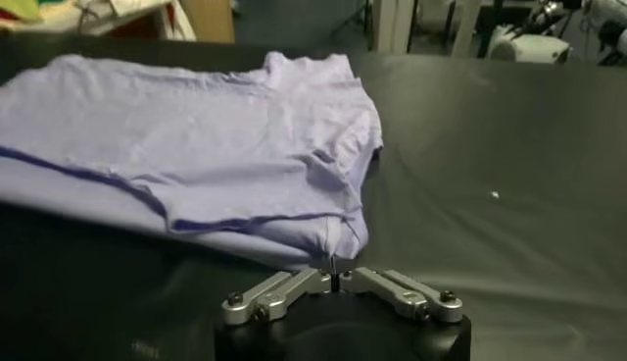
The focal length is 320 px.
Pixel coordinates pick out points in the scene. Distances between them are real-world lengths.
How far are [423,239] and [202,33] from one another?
2.760 meters

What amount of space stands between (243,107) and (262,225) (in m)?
0.227

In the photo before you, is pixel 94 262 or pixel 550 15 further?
pixel 550 15

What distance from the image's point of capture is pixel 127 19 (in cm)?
96.1

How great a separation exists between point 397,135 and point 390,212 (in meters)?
0.130

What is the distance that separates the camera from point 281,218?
253mm

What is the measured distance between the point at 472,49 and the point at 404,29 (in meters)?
2.035

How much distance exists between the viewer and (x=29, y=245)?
10.48 inches

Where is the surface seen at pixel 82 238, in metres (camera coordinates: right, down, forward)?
(-0.198, 0.045, 0.272)

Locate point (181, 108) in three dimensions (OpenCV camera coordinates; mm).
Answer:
(-177, -102, 424)

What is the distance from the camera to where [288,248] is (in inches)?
10.03

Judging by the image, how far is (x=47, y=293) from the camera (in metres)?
0.233

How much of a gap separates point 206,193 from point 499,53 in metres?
2.736

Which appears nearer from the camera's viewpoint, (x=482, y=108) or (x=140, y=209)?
(x=140, y=209)

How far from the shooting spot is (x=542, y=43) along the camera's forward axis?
7.523 feet

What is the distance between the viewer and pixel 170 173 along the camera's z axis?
303 mm

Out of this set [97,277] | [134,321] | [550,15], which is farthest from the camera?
[550,15]

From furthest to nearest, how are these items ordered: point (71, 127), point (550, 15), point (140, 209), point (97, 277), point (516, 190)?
point (550, 15), point (71, 127), point (516, 190), point (140, 209), point (97, 277)

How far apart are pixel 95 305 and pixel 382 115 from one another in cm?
35.9

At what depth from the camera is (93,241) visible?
0.883ft

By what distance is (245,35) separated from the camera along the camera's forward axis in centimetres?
319.6

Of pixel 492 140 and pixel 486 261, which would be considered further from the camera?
pixel 492 140

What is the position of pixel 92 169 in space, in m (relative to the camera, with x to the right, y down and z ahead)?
(-0.212, -0.016, 0.304)
